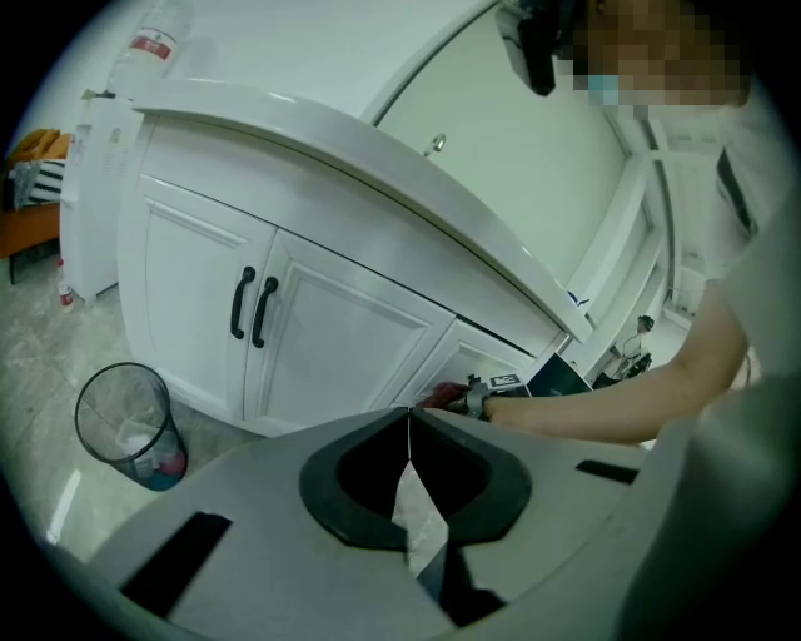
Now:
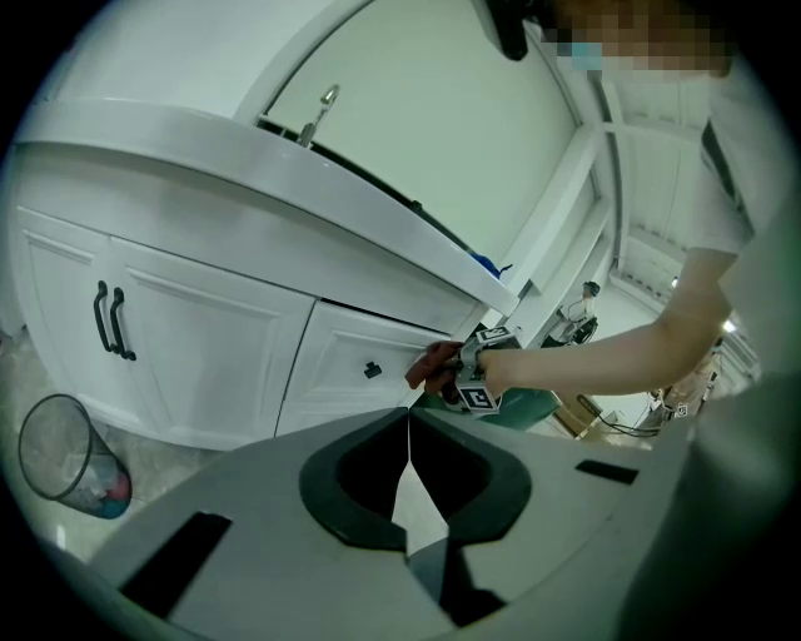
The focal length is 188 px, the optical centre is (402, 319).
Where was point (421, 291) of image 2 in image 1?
[525, 317]
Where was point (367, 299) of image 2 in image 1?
[489, 320]
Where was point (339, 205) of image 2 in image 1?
[504, 251]
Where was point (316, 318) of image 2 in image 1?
[451, 331]
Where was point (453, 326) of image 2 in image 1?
[539, 350]
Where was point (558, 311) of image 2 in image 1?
[613, 347]
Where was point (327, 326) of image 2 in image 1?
[457, 338]
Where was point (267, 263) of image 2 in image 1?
[431, 284]
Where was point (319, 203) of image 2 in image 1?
[494, 248]
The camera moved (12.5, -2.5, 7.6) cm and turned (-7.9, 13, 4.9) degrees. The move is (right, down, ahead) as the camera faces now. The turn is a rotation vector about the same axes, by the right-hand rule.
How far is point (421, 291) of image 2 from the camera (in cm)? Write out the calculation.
Same point in image 1: (525, 317)
Lens distortion: too large to triangulate
Depth by eye ≈ 29.0 cm
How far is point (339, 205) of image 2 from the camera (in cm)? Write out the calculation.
Same point in image 1: (504, 251)
Lens distortion: too large to triangulate
Depth by eye ≈ 14.7 cm
